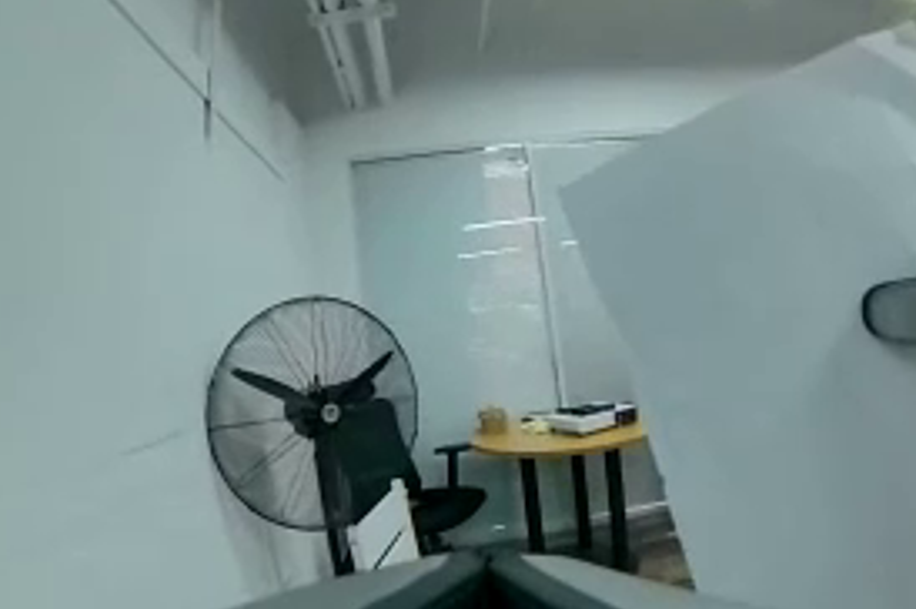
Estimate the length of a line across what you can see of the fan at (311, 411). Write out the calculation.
True size: about 78.0 cm
Edge pixels: (253, 510), (370, 315)
Size in the image = sqrt((370 - 253)^2 + (510 - 315)^2) = 227 px
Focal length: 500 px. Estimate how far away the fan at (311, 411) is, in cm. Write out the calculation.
Distance = focal length * true size / size in the image = 500 * 78.0 / 227 = 171.8 cm
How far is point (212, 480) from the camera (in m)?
1.336
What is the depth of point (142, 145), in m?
1.168
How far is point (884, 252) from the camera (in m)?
0.195
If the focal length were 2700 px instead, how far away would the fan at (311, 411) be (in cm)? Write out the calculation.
Distance = focal length * true size / size in the image = 2700 * 78.0 / 227 = 927.8 cm
